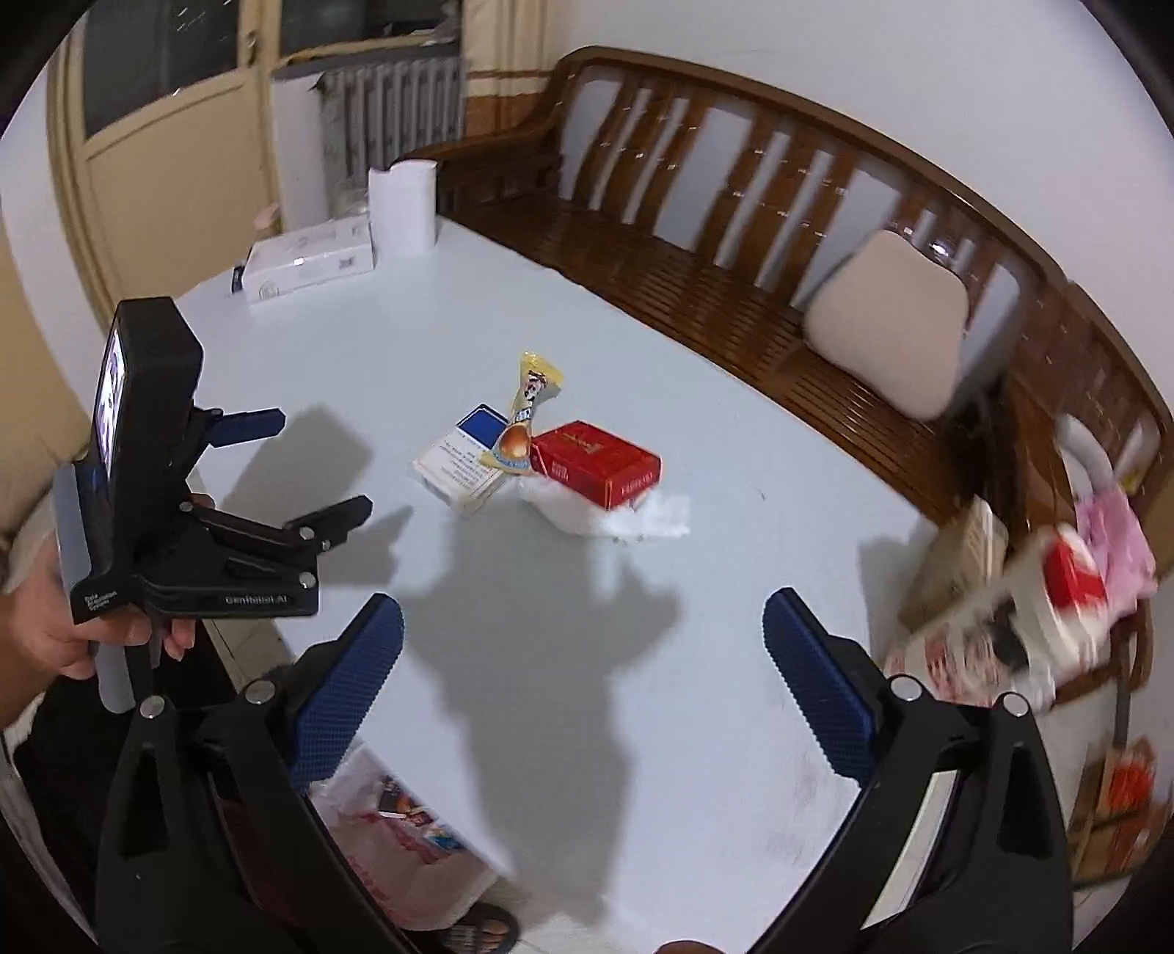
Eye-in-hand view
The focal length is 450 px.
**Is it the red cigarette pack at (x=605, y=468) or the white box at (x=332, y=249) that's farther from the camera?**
The white box.

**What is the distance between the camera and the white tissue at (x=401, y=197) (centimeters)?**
47 centimeters.

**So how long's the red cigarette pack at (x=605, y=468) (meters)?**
0.09 meters.

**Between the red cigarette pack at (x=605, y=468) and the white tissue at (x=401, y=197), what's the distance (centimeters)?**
46 centimeters.

